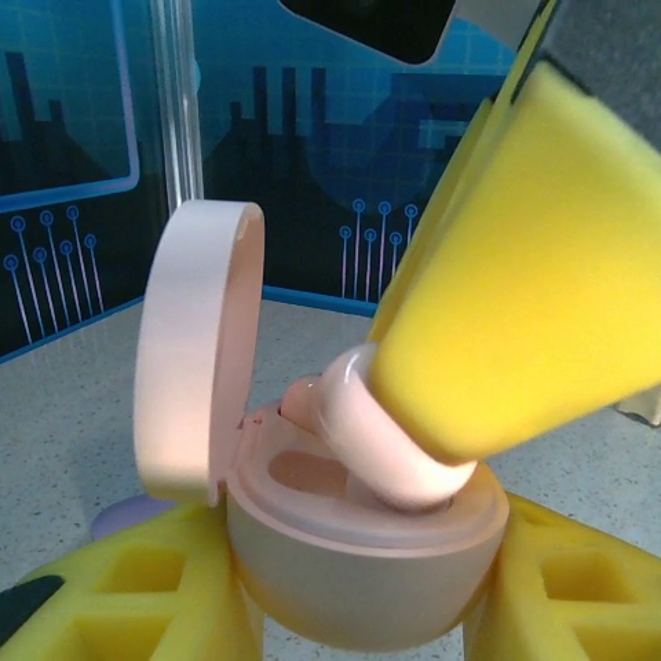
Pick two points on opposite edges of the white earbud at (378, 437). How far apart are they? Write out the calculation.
True span ~ 2.0 cm
Opposite edges: (324, 375), (436, 504)
Span in the image = sqrt((436 - 324)**2 + (504 - 375)**2) = 171 px
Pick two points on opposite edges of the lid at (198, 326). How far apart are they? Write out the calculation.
True span ~ 3.9 cm
Opposite edges: (178, 500), (213, 201)
Span in the image = sqrt((213 - 178)**2 + (500 - 201)**2) = 301 px
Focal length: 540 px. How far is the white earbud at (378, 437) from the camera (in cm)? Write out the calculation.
Distance = focal length * true span / span in the image = 540 * 2.0 / 171 = 6.3 cm
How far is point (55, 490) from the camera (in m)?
0.373
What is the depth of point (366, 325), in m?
0.671
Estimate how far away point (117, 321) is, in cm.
66.0
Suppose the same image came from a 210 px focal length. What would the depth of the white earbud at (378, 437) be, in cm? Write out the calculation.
Distance = focal length * true span / span in the image = 210 * 2.0 / 171 = 2.5 cm
